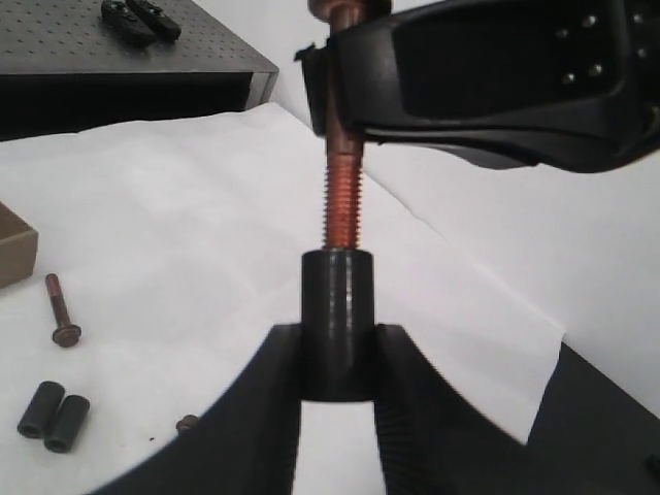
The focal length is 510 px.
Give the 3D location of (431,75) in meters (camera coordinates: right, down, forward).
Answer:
(0.022, -0.033, 0.113)

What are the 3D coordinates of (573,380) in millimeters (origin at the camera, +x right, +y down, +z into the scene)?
(313, 199, 661)

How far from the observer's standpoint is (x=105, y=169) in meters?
0.584

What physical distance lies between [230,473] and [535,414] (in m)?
0.600

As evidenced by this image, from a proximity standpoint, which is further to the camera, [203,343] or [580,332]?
[580,332]

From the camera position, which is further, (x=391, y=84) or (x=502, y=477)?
(x=391, y=84)

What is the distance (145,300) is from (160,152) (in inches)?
9.95

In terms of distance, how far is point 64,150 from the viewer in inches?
22.86

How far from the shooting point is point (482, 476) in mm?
61

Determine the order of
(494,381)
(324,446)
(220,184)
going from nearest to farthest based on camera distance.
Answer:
(324,446) < (494,381) < (220,184)

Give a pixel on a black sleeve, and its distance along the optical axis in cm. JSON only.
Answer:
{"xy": [337, 319], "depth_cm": 11.2}

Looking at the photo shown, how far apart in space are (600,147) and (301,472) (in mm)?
368

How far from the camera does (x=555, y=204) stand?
27.42 inches

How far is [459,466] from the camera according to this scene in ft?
0.210

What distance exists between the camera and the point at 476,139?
123 mm

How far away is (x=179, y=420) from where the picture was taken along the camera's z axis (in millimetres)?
395

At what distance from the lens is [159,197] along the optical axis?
589mm

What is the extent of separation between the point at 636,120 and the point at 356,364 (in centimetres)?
8.0
